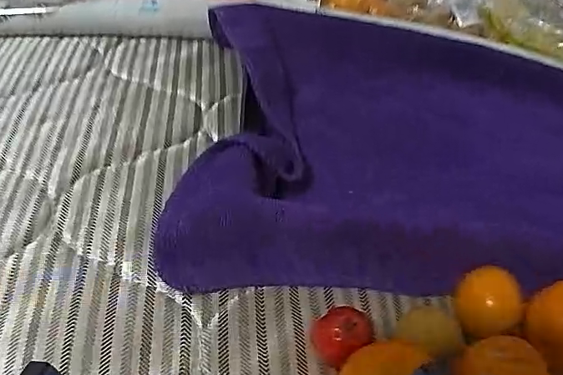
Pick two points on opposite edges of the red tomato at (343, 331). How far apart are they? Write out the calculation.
True size ~ 2.4 cm
Endpoints: (316, 353), (365, 314)
Size in pixels = sqrt((365 - 316)**2 + (353 - 314)**2) = 63 px
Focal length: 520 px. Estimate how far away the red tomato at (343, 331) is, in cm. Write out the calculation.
Distance = focal length * true size / size in pixels = 520 * 2.4 / 63 = 19.8 cm
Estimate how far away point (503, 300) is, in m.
0.197
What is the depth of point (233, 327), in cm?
21.0
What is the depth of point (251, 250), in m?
0.212
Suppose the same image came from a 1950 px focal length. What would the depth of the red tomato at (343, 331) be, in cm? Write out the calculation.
Distance = focal length * true size / size in pixels = 1950 * 2.4 / 63 = 74.3 cm
